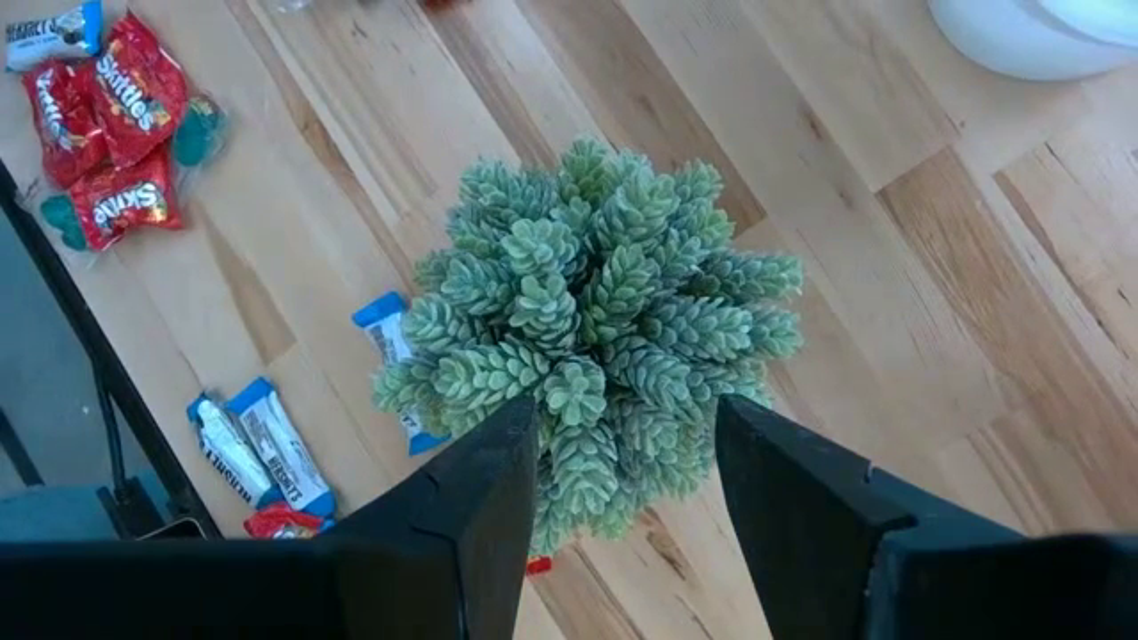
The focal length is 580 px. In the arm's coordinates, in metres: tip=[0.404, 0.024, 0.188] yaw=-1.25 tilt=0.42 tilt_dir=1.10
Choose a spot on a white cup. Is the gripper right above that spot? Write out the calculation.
White cup: at (1033, 38)
Going straight down, the gripper lands at: (687, 367)
Error right in the picture ≈ 0.112 m
Error up in the picture ≈ 0.114 m
Picture right, in the arm's axes = (cos(yaw), sin(yaw)) = (cos(-1.25), sin(-1.25)) = (0.315, -0.949)
Picture up, in the arm's axes = (-sin(yaw), cos(yaw)) = (0.949, 0.315)
Move = error right × picture right + error up × picture up = 0.112 × (0.315, -0.949) + 0.114 × (0.949, 0.315) = (0.143, -0.070) m
Target = tip + move = (0.404, 0.024) + (0.143, -0.070) = (0.547, -0.046) m
Distance to move = √(0.143² + (-0.070)²) = 0.159 m
Lined up (within 0.02 m)? 0.159 ≥ 0.02, so no
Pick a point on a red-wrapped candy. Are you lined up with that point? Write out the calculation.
Red-wrapped candy: at (73, 141)
Going straight down, the gripper lands at: (687, 367)
Error right in the picture ≈ -0.406 m
Error up in the picture ≈ 0.116 m
Picture right, in the arm's axes = (cos(yaw), sin(yaw)) = (cos(-1.25), sin(-1.25)) = (0.315, -0.949)
Picture up, in the arm's axes = (-sin(yaw), cos(yaw)) = (0.949, 0.315)
Move = error right × picture right + error up × picture up = -0.406 × (0.315, -0.949) + 0.116 × (0.949, 0.315) = (-0.018, 0.422) m
Target = tip + move = (0.404, 0.024) + (-0.018, 0.422) = (0.386, 0.446) m
Distance to move = √((-0.018)² + 0.422²) = 0.422 m
Lined up (within 0.02 m)? 0.422 ≥ 0.02, so no
